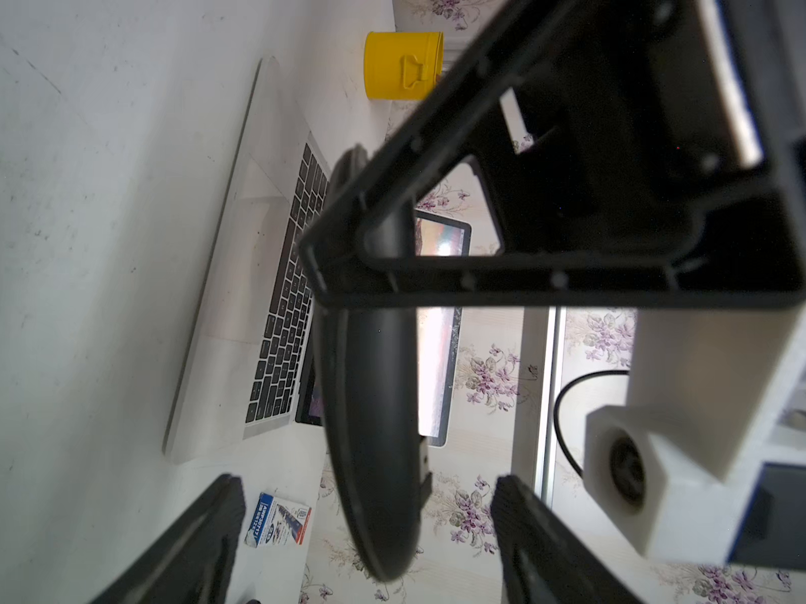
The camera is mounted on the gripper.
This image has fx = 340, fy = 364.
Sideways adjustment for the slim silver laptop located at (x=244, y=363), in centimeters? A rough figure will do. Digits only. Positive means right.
-11
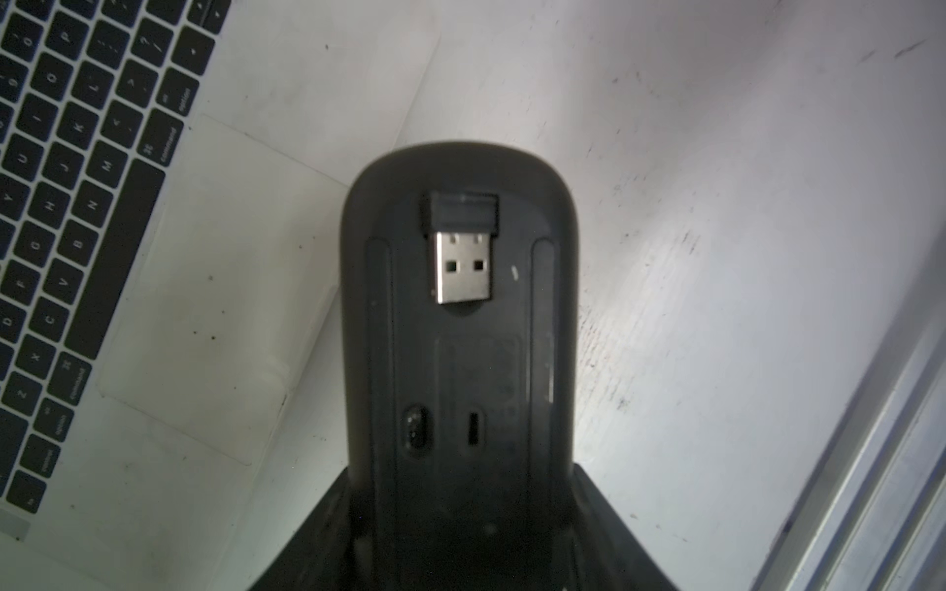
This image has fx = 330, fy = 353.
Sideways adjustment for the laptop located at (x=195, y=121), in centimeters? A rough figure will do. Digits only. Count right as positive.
-13
